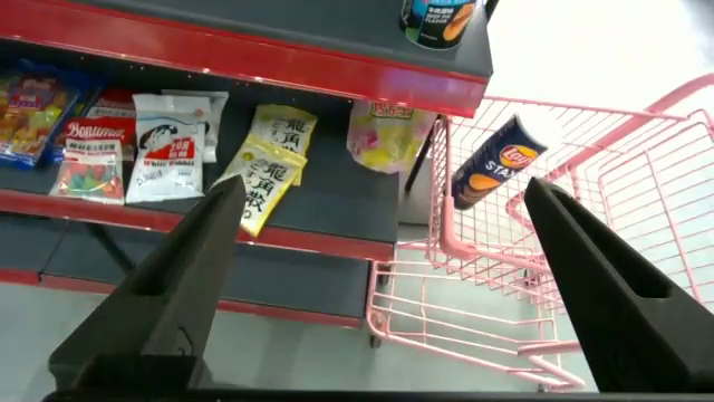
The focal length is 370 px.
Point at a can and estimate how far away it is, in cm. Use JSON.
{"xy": [498, 162], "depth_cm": 52.0}
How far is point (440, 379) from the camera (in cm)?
106.7
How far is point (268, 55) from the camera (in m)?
0.33
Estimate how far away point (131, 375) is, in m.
0.06
